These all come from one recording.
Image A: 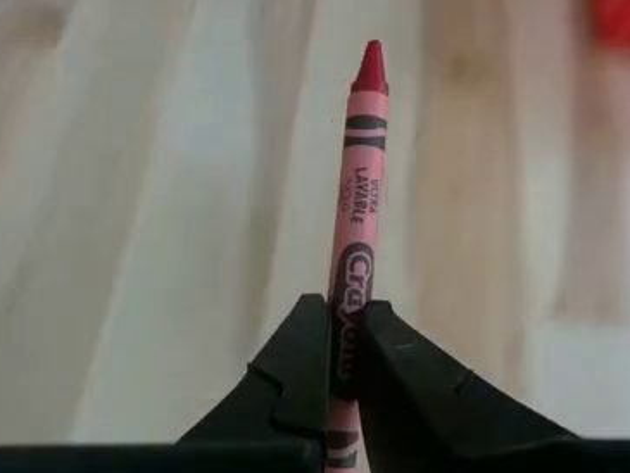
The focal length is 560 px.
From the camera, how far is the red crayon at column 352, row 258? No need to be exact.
Approximately 4 inches.
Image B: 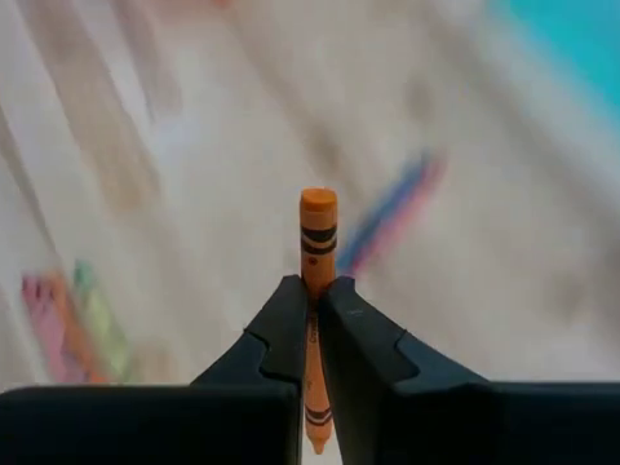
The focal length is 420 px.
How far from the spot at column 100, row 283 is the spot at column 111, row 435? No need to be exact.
Approximately 10 inches.
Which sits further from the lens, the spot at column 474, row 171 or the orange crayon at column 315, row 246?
The spot at column 474, row 171.
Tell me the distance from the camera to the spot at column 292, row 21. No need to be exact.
Approximately 12 inches.
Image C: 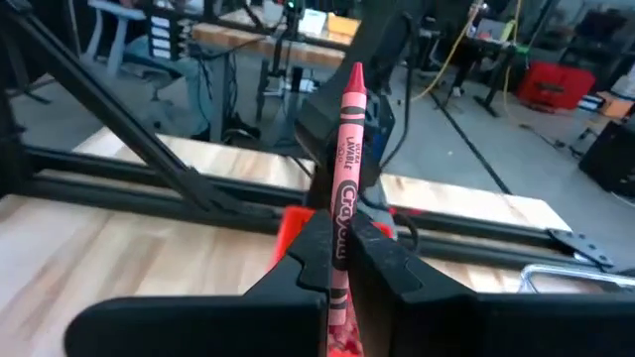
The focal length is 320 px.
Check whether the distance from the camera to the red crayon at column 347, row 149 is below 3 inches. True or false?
False.
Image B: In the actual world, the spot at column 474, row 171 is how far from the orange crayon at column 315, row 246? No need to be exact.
Approximately 8 inches.
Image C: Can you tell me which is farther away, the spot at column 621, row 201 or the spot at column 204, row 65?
The spot at column 621, row 201.
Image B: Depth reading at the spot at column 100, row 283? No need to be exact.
Approximately 10 inches.
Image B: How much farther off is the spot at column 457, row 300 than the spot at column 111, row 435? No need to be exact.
Approximately 8 inches.
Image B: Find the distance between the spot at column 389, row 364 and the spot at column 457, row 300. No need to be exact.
Approximately 8 inches.
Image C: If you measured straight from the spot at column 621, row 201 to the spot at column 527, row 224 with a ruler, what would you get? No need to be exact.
Approximately 115 inches.
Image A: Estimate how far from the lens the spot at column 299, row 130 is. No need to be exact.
Approximately 8 inches.
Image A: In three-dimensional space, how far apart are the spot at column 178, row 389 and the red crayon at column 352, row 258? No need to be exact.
Approximately 3 inches.
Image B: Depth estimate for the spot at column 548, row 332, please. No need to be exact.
Approximately 9 inches.
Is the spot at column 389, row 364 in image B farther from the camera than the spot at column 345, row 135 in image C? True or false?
False.
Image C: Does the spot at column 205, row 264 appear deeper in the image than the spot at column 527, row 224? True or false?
False.
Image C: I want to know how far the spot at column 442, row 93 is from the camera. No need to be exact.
Approximately 164 inches.
